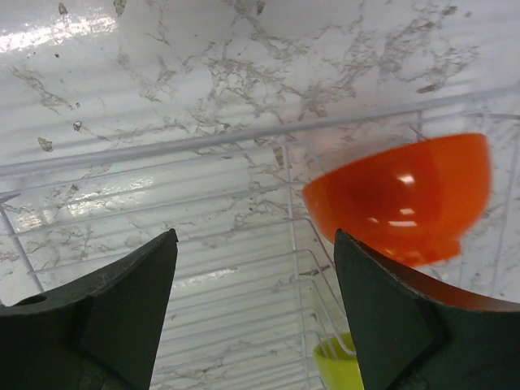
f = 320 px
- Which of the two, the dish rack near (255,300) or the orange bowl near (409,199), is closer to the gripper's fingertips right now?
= orange bowl
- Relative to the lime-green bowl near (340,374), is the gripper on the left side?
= yes
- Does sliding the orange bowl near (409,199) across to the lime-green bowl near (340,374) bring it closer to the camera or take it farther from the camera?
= farther
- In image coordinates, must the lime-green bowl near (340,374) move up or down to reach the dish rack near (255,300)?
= up
